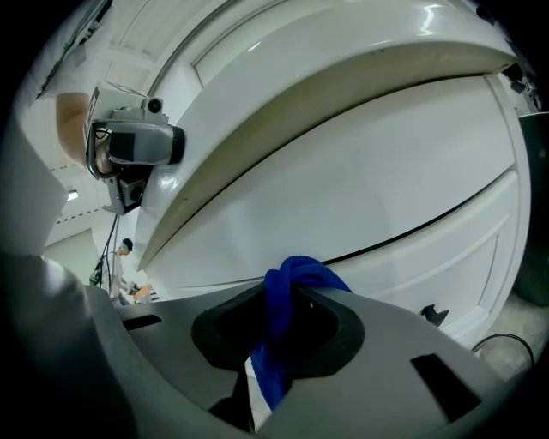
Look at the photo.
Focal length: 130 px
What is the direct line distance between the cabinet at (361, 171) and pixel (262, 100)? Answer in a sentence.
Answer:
Going straight from the cabinet at (361, 171) to pixel (262, 100) covers 67 millimetres.
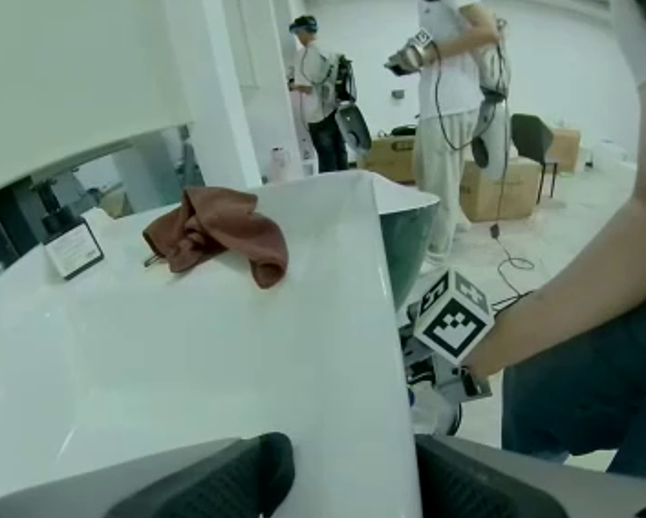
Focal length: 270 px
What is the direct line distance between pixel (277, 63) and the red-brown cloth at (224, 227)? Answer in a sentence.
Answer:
Going straight from pixel (277, 63) to the red-brown cloth at (224, 227) covers 2186 millimetres.
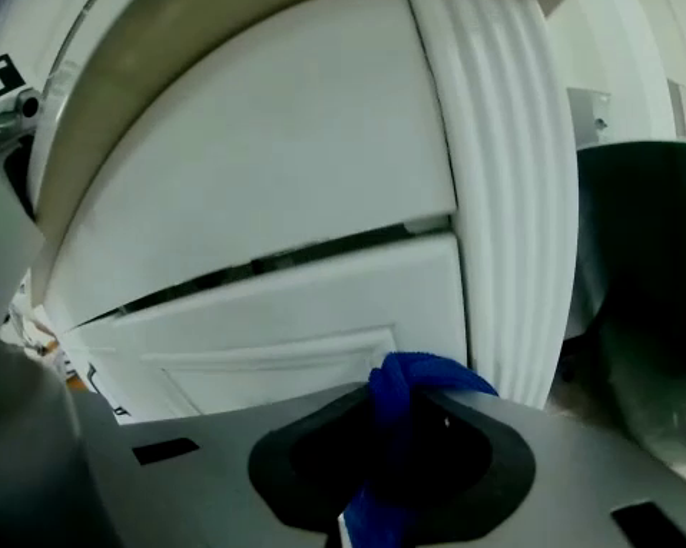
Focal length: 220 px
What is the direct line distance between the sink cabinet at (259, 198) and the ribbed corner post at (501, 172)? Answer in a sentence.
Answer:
Going straight from the sink cabinet at (259, 198) to the ribbed corner post at (501, 172) covers 90 millimetres.
